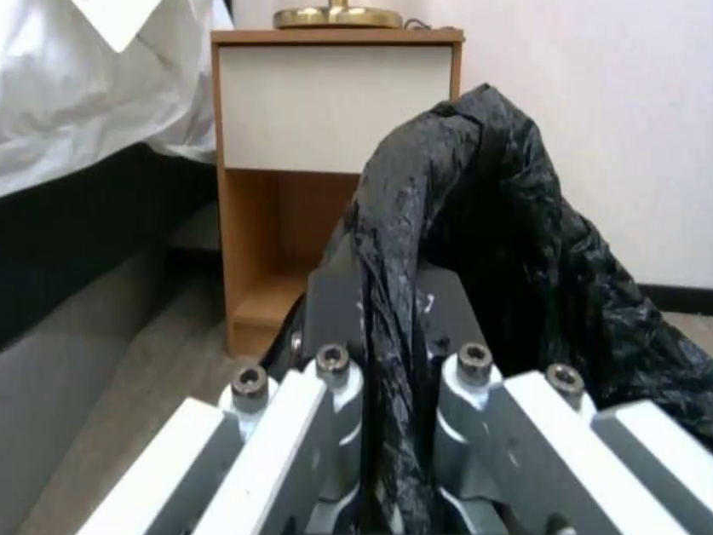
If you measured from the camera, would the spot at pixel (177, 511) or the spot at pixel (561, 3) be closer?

The spot at pixel (177, 511).

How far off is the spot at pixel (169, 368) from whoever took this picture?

Approx. 29.1in.

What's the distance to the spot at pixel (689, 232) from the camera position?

Approx. 36.2in.

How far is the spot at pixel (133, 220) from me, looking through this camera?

Approx. 24.2in.

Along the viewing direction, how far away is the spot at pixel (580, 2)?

Approx. 33.0in.

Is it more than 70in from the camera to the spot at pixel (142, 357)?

No.

